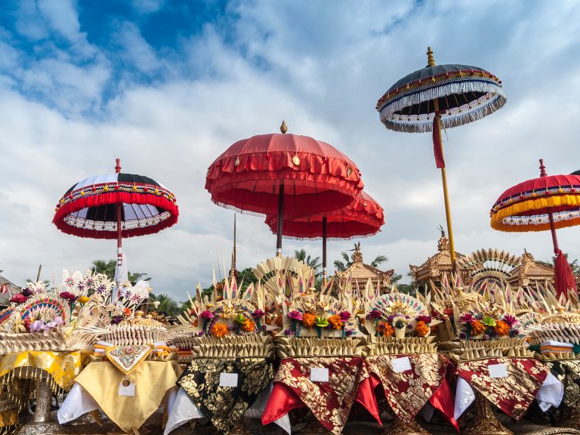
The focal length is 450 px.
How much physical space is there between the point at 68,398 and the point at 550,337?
3421mm

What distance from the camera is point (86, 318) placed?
3693 mm

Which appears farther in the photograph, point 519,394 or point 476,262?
point 476,262

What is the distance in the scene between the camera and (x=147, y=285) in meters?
5.48

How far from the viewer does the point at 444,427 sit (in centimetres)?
319

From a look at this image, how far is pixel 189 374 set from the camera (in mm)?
2979

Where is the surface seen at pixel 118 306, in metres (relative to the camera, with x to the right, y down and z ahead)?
(-1.67, 0.88, 4.50)

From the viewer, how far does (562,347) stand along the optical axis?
3.17 metres

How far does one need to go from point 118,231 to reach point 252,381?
231 inches

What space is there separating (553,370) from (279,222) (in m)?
3.26

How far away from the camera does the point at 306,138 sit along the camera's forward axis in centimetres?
518

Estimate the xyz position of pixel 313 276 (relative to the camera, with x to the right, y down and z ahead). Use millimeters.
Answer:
(244, 604, 4618)

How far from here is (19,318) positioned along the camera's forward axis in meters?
3.43

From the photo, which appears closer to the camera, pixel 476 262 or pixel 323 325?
pixel 323 325

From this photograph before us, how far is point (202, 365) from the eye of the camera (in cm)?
303

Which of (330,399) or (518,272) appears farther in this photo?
(518,272)

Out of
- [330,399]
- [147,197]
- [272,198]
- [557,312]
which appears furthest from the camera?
[147,197]

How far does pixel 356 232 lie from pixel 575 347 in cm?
549

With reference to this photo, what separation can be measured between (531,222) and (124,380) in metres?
8.72

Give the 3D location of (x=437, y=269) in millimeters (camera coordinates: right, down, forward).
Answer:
(3348, 1173, 10175)

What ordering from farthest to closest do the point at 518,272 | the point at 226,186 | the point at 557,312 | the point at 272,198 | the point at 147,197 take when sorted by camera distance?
1. the point at 518,272
2. the point at 147,197
3. the point at 272,198
4. the point at 226,186
5. the point at 557,312

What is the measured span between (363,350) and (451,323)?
30.9 inches

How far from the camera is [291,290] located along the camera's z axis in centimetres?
413
